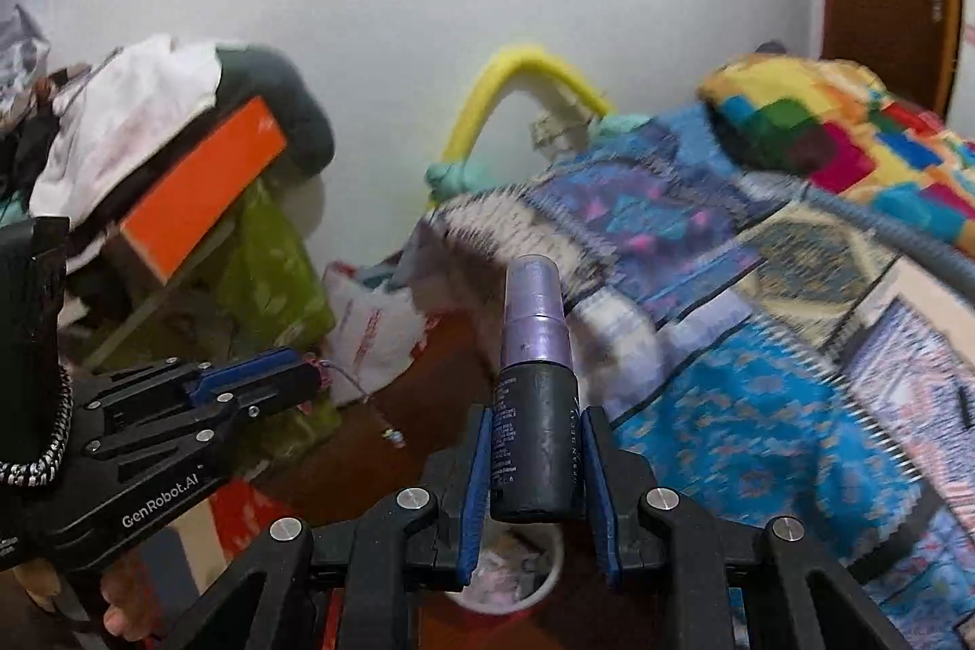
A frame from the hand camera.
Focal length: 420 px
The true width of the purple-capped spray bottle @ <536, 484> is 2.2 cm.
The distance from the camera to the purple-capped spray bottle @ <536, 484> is 9.5 cm.
